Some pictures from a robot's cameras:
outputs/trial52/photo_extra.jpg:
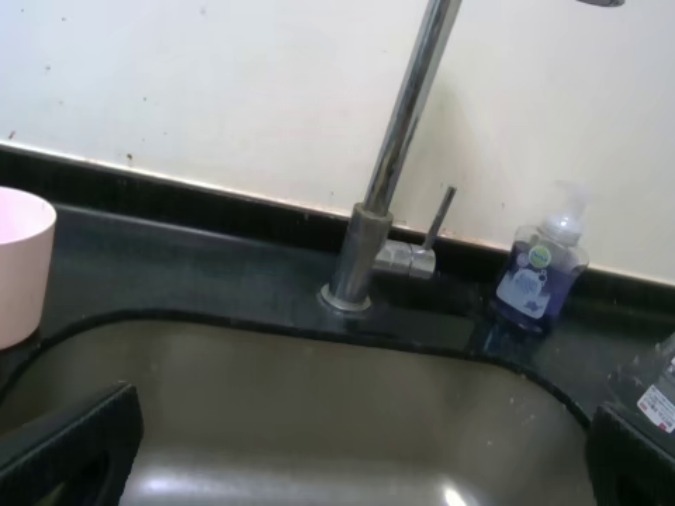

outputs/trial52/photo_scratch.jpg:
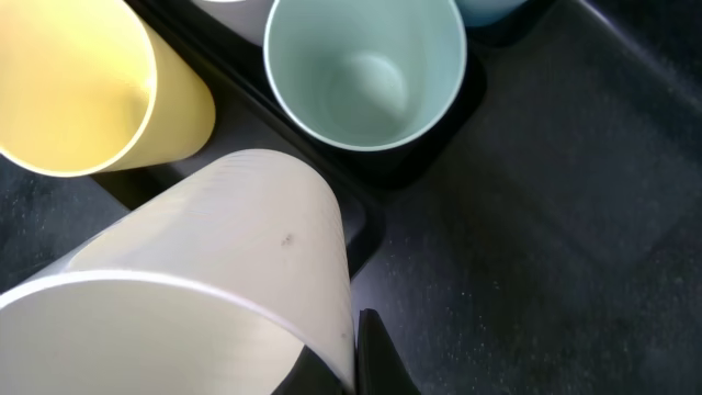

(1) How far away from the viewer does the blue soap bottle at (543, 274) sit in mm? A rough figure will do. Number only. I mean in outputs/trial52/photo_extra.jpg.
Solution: 464
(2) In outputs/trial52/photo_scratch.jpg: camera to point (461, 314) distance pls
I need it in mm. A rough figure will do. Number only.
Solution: 224
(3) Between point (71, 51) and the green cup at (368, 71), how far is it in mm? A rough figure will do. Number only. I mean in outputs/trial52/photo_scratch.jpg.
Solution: 146
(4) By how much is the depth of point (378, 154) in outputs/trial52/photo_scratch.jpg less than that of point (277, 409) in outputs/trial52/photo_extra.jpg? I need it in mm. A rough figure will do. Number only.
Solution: 136
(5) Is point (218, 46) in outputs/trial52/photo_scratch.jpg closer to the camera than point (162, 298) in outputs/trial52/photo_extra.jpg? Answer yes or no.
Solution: Yes.
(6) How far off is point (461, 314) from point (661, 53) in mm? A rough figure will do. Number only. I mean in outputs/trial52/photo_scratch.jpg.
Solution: 193
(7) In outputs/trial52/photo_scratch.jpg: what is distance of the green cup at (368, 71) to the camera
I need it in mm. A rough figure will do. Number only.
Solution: 213
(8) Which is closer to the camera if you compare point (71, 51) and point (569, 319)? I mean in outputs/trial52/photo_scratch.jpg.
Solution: point (71, 51)
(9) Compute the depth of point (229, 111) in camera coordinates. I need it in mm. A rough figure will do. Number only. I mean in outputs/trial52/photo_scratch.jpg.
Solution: 217
